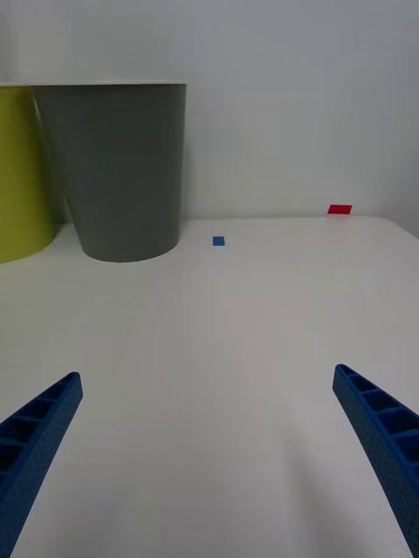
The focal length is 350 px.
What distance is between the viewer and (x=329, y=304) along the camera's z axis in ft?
1.285

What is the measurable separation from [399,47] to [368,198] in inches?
8.85

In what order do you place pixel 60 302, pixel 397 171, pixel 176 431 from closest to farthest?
1. pixel 176 431
2. pixel 60 302
3. pixel 397 171

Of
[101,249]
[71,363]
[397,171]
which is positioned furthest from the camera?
[397,171]

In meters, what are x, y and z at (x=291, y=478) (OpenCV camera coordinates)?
(0.055, 0.128, 0.221)

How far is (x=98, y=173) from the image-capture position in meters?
0.444

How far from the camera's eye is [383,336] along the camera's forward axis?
13.23 inches

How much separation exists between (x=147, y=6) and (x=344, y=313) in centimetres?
52.1

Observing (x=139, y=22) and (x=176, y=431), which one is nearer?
(x=176, y=431)

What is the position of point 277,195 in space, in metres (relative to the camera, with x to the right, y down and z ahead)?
(0.130, -0.157, 0.625)

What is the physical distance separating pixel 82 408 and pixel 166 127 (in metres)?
0.338

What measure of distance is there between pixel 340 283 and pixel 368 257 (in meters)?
0.090

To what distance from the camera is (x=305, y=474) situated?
0.728ft

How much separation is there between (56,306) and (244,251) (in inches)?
10.94

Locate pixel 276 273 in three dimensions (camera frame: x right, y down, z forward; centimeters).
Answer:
(9.5, -1.1, 46.5)

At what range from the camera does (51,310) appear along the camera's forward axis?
423 millimetres

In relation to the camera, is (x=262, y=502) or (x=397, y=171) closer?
(x=262, y=502)

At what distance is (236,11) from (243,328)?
0.458 metres

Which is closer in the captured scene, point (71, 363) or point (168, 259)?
point (71, 363)

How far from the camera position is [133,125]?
0.412 metres

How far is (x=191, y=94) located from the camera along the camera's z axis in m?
0.552

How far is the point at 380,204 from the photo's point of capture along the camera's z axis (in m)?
0.614

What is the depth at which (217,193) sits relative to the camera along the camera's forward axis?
2.085ft
